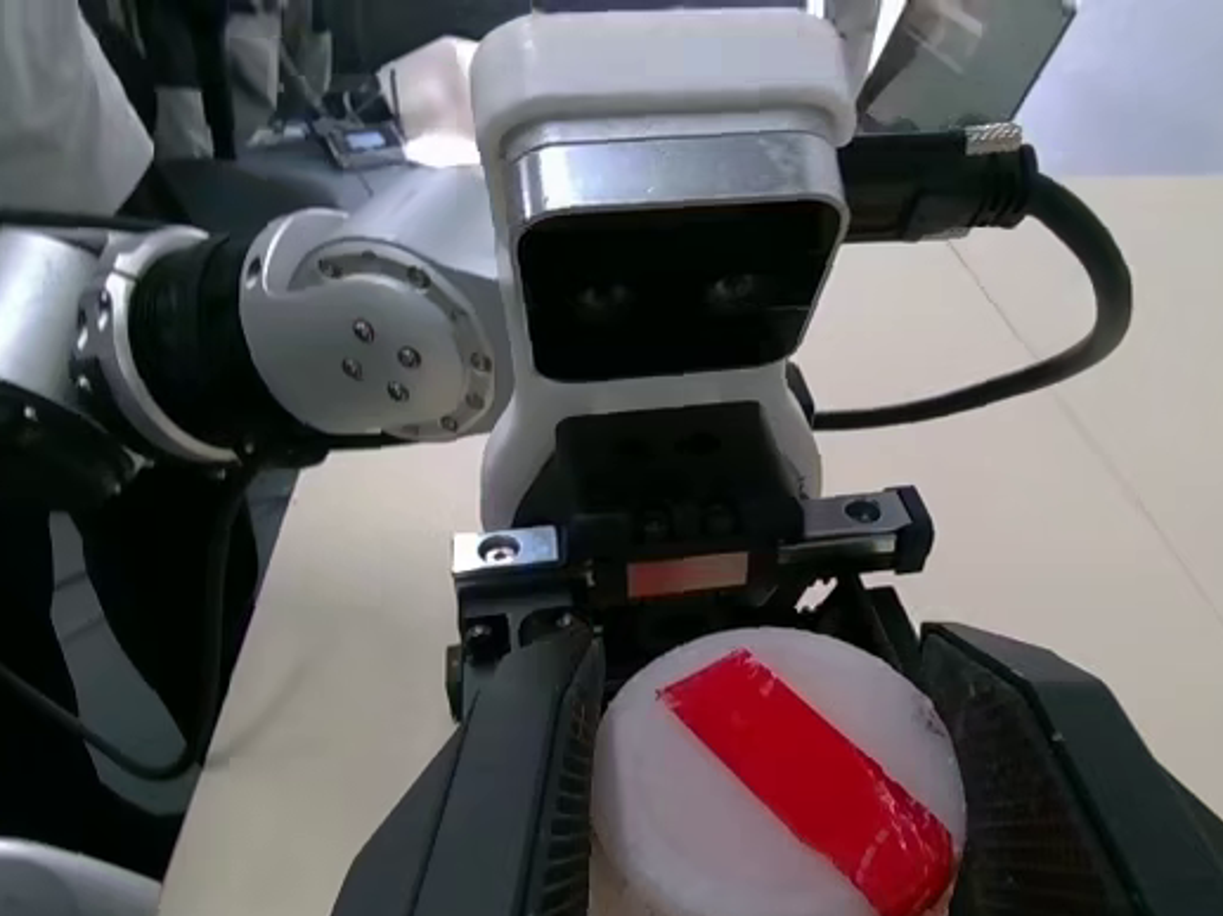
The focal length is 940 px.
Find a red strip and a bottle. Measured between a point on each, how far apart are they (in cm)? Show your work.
Red strip: pixel (803, 768), depth ~ 8.8 cm
Bottle: pixel (781, 817), depth ~ 8.6 cm
Gap in the image plane ~ 0.5 cm
Depth gap = 8.8 - 8.6 = 0.2 cm
Straight-line distance = sqrt(gap in the image plane**2 + depth gap**2) = sqrt(0.5**2 + 0.2**2) = 0.5 cm
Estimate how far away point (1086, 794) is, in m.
0.067
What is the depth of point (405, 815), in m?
0.069
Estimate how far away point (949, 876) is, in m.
0.082
